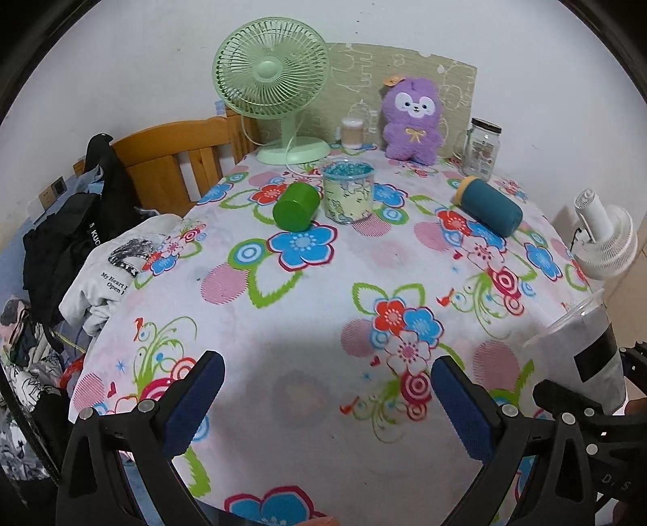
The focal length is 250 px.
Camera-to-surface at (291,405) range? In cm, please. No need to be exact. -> 17cm
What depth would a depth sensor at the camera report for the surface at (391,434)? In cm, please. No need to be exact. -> 15cm
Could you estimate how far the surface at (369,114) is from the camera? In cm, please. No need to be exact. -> 52cm
